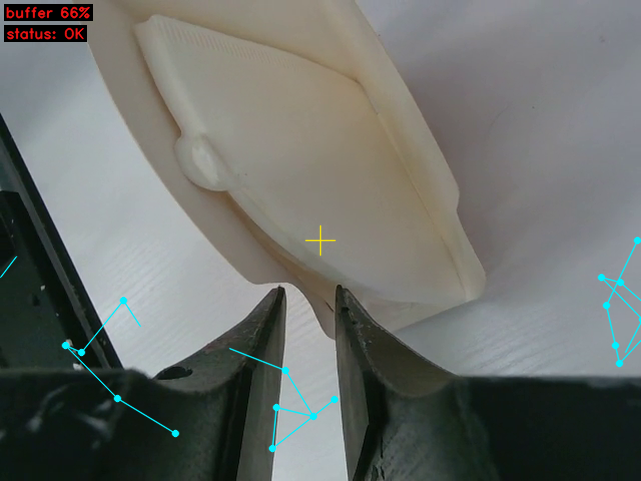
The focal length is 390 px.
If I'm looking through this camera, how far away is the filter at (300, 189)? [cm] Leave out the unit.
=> 12.5
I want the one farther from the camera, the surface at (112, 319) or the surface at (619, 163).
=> surface at (112, 319)
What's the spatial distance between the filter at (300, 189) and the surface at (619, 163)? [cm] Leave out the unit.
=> 14.3
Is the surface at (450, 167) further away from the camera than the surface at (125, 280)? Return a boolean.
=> False
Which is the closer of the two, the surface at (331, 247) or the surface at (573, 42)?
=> surface at (331, 247)
